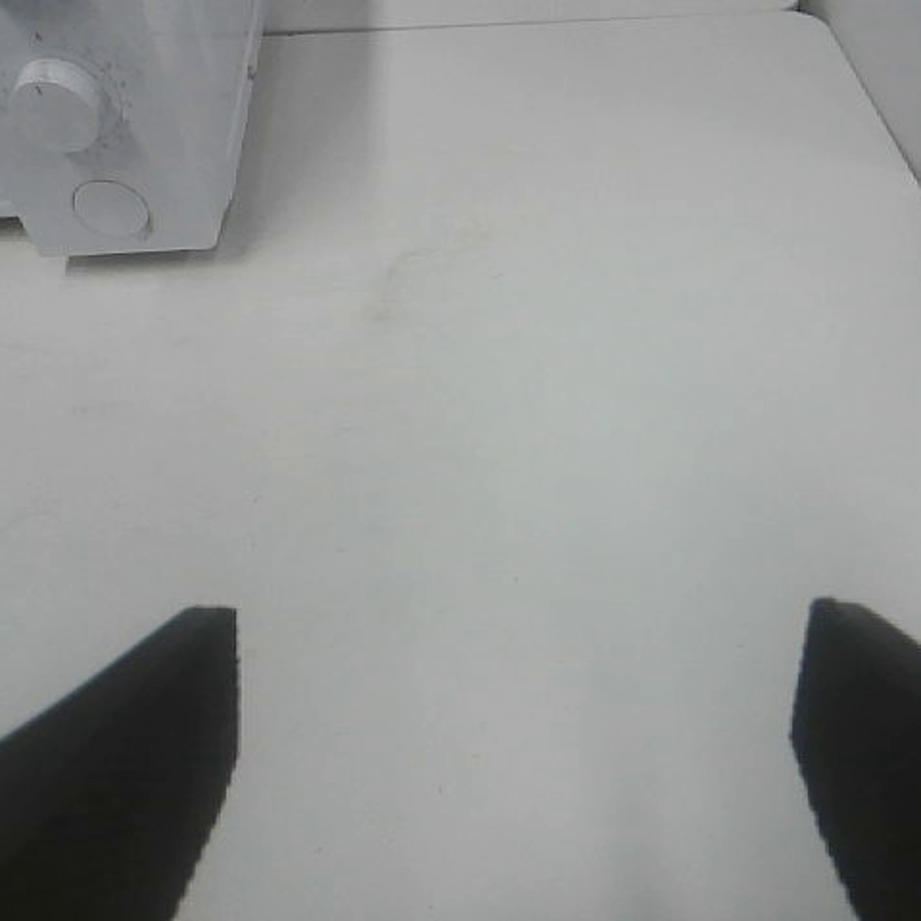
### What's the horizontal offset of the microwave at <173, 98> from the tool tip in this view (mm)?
150 millimeters to the left

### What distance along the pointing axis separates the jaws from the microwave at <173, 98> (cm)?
36.9 centimeters

